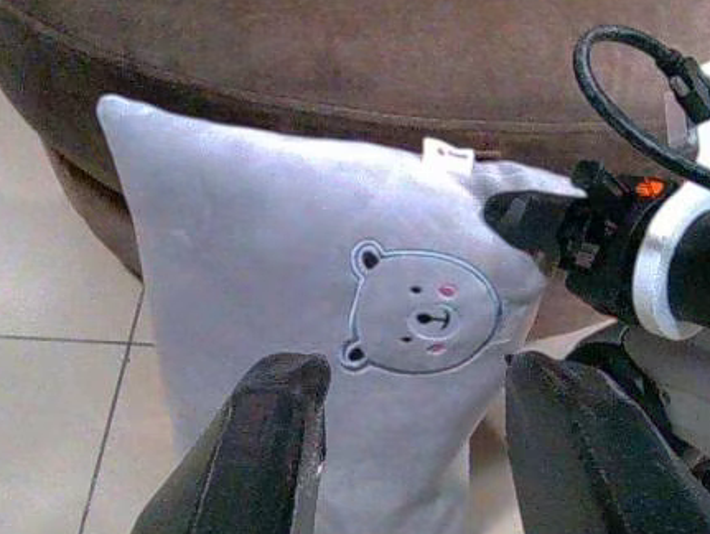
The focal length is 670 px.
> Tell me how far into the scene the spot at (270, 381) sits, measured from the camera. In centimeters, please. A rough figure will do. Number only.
9
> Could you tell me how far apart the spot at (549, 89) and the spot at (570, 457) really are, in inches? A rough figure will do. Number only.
14
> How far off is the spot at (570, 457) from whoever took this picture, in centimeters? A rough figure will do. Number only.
7
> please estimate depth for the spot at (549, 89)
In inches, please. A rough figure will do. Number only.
15
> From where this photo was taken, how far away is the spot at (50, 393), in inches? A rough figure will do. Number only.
26
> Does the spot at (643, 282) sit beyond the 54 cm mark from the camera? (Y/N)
N
